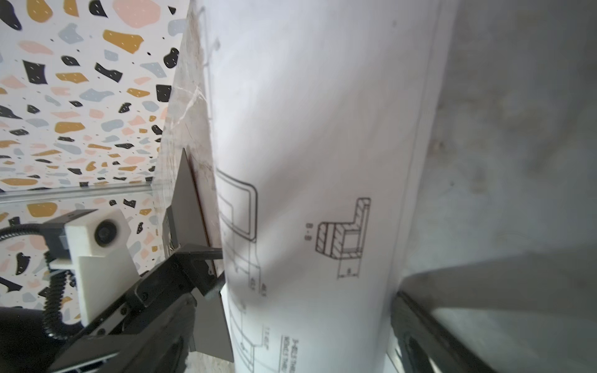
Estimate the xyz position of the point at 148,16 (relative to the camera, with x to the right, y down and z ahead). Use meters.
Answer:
(-0.234, -0.252, 0.332)

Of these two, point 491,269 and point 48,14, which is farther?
point 48,14

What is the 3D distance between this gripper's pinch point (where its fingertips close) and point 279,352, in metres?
0.03

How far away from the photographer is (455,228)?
0.253 ft

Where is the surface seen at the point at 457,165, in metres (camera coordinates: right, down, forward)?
(0.058, -0.006, 0.075)

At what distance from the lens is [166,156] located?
534mm

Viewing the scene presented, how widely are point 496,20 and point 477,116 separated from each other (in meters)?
0.03

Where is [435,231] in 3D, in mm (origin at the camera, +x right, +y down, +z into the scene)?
(55, 17, 82)

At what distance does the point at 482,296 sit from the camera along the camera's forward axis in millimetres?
73

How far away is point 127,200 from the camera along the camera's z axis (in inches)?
32.10

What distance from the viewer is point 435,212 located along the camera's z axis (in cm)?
8.2

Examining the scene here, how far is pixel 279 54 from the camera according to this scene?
0.06m

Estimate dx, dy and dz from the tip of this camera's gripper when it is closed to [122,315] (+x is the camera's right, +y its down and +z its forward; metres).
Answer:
(-0.145, 0.054, 0.082)

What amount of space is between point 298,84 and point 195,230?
13.76 inches

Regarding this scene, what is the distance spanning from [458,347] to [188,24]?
16.28 inches

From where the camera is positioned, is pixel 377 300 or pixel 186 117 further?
pixel 186 117

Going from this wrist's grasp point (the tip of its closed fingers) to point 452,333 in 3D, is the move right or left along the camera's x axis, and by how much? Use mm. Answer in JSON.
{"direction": "right", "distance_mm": 62}

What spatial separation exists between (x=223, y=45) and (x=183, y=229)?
42.6cm

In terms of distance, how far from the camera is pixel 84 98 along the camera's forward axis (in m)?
0.43

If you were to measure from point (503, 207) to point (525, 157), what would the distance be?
0.050 feet

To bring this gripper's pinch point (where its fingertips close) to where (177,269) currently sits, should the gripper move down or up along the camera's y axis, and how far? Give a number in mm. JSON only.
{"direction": "down", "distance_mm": 35}

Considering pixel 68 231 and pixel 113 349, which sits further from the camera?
pixel 68 231

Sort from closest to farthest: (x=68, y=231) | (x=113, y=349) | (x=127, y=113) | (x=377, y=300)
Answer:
(x=377, y=300), (x=113, y=349), (x=68, y=231), (x=127, y=113)

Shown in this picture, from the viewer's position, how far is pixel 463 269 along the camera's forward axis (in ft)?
0.25

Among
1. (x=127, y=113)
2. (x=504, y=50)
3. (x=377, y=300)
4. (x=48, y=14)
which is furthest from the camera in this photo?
(x=127, y=113)

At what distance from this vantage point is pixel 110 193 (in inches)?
31.04

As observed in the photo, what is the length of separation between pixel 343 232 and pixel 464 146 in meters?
0.05
